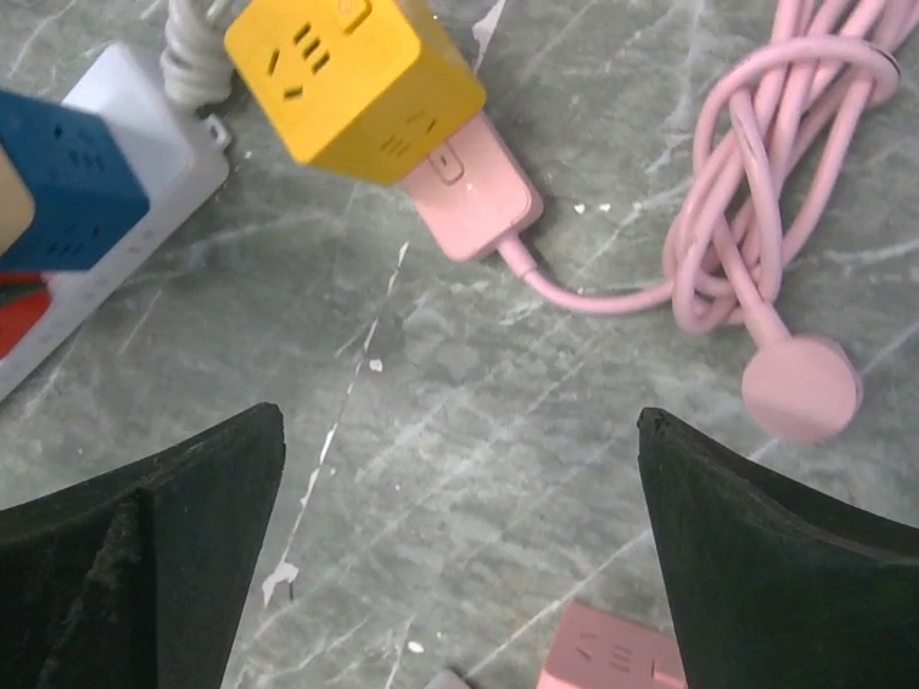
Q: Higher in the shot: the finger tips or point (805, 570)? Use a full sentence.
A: In the shot, the finger tips appear higher than point (805, 570).
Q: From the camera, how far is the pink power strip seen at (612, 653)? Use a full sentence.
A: The depth of the pink power strip seen at (612, 653) is 9.8 inches.
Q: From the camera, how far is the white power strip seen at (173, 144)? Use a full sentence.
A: The depth of the white power strip seen at (173, 144) is 11.7 inches.
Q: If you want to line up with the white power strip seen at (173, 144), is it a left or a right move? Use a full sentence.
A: With respect to the fingers, the white power strip seen at (173, 144) is located on the left.
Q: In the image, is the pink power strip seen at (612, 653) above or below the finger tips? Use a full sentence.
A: The pink power strip seen at (612, 653) appears below the finger tips in the image.
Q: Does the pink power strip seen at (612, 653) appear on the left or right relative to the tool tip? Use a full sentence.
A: With the gripper as reference, the pink power strip seen at (612, 653) sits to the right.
